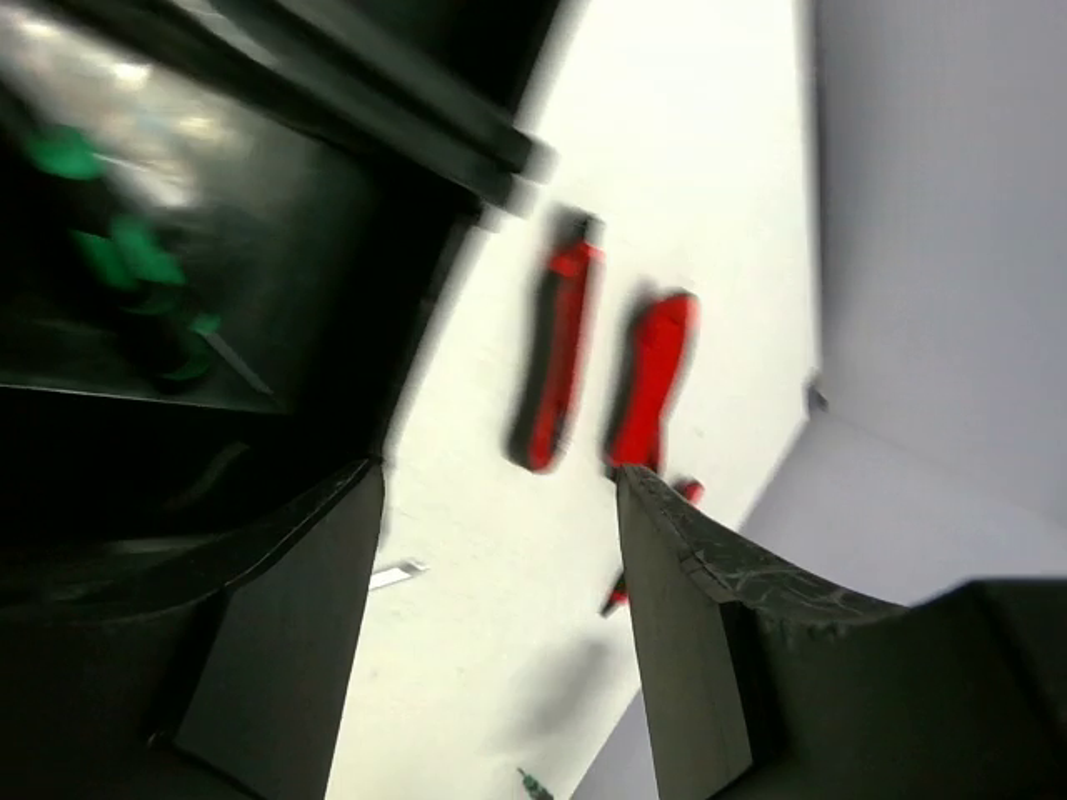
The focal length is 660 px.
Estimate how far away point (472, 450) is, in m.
0.360
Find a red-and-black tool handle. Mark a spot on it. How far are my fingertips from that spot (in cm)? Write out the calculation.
Where the fingertips would meet: at (497, 480), depth ≈ 14.9 cm
Red-and-black tool handle: at (551, 392), depth ≈ 36.3 cm
Ahead = object depth - fingertip depth = 36.3 - 14.9 = 21.4 cm
Right of the fingertips ≈ 2.2 cm
Down from the fingertips ≈ -2.4 cm
Straight-line distance = √(ahead² + right² + down²) = √(21.4² + 2.2² + (-2.4)²) = 21.6 cm
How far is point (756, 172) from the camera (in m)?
0.466
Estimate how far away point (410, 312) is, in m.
0.229
